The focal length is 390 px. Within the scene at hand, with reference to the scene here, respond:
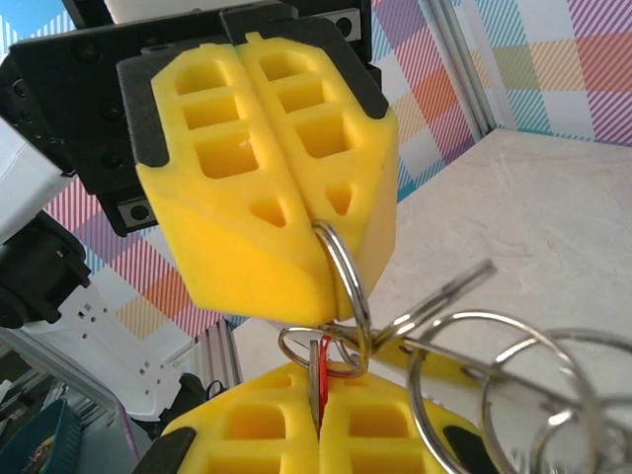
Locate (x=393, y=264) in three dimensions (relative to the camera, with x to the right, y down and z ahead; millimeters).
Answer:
(143, 45, 676)

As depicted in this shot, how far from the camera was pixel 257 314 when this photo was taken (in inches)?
2.83

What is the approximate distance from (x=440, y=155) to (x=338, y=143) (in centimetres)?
87.1

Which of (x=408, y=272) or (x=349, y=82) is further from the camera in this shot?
(x=408, y=272)

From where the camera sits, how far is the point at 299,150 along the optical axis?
72 millimetres

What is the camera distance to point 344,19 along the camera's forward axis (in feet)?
0.41

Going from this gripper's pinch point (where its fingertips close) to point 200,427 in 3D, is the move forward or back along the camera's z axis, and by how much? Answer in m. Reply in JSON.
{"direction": "back", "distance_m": 0.029}

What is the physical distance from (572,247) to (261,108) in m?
0.55

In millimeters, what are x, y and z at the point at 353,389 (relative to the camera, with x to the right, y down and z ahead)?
(8, 30, 76)

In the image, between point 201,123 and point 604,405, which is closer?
point 201,123

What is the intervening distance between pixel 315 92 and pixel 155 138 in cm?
3.4

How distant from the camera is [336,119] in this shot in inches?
3.03

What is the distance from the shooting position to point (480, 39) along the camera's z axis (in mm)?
730

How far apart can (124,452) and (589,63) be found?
0.99 metres

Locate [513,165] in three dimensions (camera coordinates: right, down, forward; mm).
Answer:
(365, -132, 698)

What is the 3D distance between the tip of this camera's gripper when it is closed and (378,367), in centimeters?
46.9

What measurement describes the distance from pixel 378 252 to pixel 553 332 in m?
0.44

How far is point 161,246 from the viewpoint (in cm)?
76.1

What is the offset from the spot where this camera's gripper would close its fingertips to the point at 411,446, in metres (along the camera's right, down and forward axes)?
(0.014, -0.004, -0.035)

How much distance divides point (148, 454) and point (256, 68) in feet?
0.25

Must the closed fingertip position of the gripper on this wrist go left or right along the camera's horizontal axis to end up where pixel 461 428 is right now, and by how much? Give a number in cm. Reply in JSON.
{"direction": "right", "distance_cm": 2.3}

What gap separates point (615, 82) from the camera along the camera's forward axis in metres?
0.56

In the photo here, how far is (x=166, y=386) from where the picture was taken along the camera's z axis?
0.49m

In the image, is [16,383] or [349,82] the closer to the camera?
[349,82]

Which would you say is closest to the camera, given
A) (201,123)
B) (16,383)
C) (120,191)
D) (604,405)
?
(201,123)

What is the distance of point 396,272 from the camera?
65.7cm

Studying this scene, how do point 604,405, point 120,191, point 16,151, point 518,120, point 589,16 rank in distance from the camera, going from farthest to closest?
point 518,120 > point 589,16 > point 604,405 > point 16,151 > point 120,191
